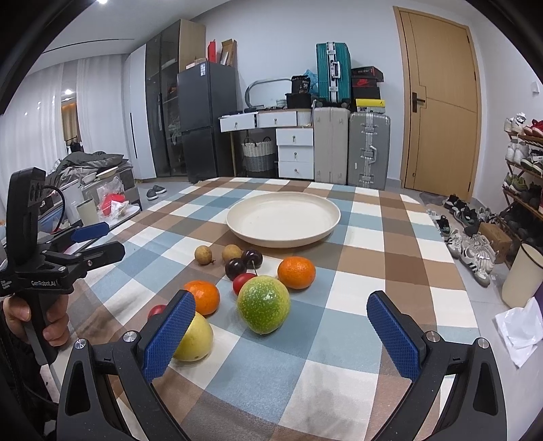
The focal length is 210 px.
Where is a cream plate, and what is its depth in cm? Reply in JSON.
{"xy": [283, 219], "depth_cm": 41.6}
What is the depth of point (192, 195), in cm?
60.2
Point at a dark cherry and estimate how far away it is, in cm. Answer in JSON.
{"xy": [234, 267], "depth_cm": 26.6}
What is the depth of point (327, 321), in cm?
20.9
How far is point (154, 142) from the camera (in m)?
2.790
